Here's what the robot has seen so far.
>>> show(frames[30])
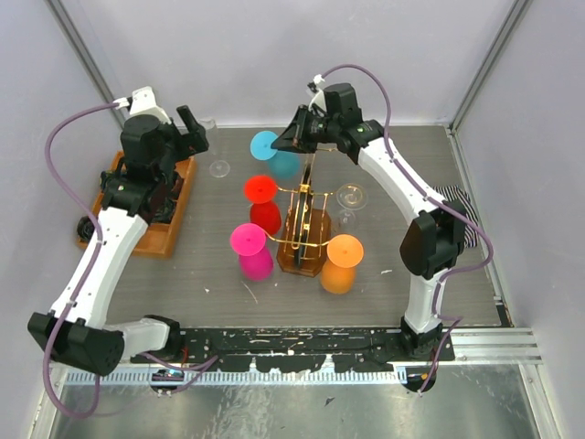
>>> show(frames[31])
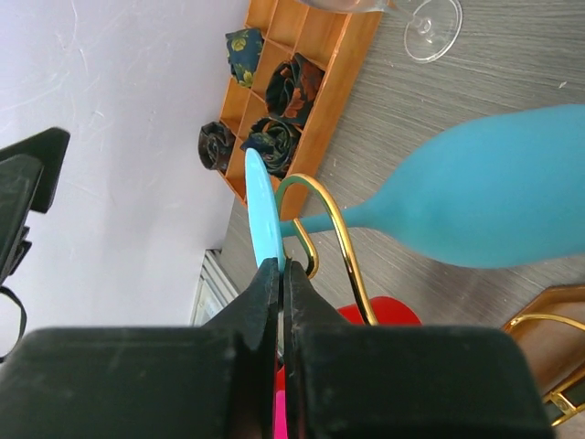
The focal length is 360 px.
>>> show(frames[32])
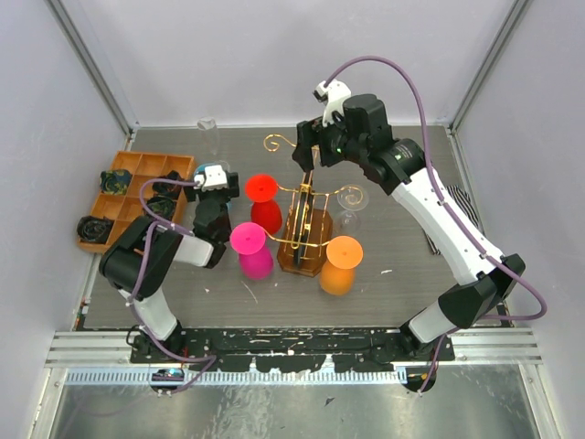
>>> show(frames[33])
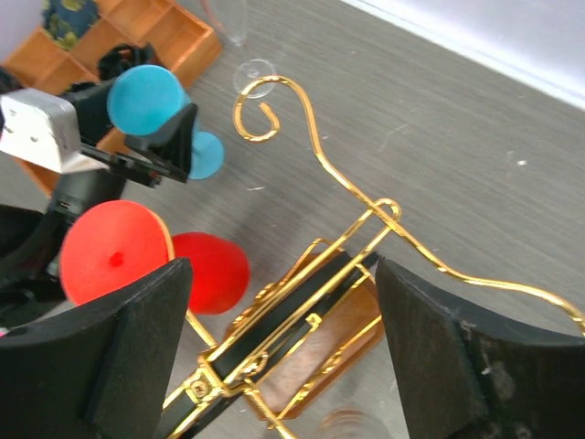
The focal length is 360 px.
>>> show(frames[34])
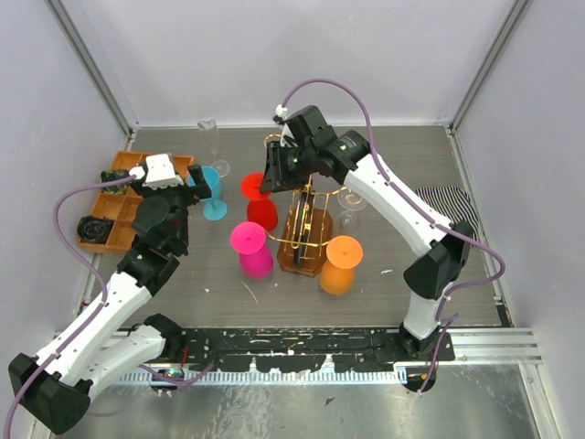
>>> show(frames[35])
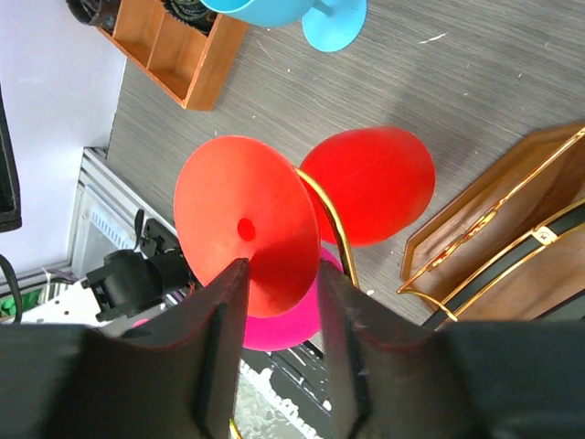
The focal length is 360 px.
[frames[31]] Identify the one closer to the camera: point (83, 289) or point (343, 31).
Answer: Point (343, 31).
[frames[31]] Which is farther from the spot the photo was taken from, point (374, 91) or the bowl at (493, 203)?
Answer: Point (374, 91).
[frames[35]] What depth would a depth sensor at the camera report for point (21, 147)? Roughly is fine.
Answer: 23 in.
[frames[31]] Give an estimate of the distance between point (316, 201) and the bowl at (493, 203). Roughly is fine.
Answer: 16 in.
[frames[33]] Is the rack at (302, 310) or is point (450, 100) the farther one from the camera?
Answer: Point (450, 100).
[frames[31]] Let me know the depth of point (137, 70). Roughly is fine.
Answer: 23 in.
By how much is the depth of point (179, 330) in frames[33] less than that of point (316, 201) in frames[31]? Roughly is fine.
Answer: 16 in.
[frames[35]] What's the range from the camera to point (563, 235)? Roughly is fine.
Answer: 11 in.
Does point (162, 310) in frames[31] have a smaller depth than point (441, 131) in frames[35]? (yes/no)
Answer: No.
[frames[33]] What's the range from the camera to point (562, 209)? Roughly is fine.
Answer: 17 in.
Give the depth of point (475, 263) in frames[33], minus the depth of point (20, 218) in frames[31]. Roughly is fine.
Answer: 9 in.
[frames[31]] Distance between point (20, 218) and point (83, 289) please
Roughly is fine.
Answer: 24 in.
